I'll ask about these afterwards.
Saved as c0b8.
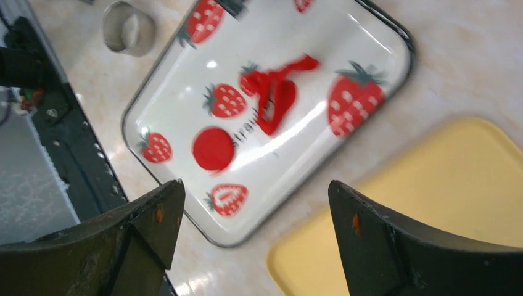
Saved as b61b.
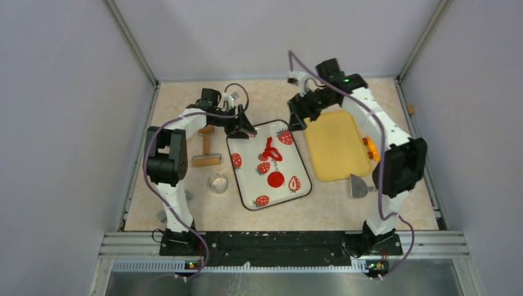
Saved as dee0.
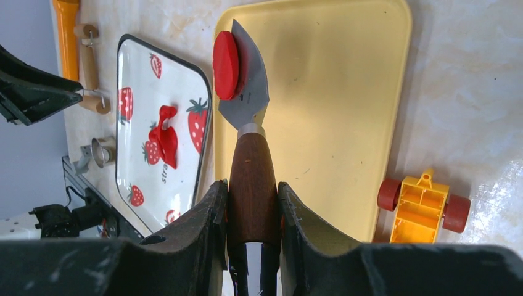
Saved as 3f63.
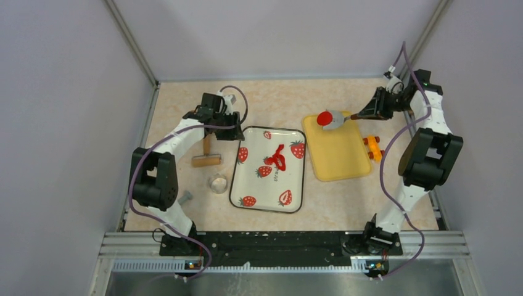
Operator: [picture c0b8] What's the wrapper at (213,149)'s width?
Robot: 0.063 metres.
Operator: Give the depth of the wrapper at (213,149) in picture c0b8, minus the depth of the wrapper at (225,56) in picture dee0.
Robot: 0.150 metres.
